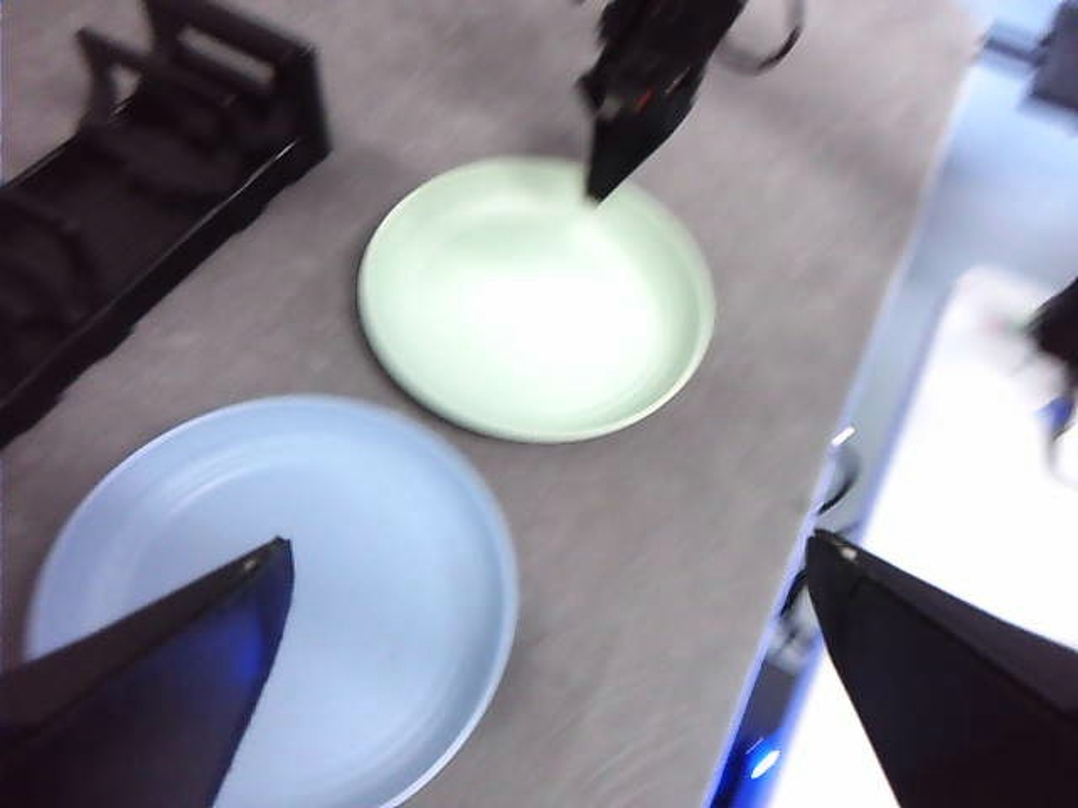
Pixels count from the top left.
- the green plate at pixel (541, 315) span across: 211 mm
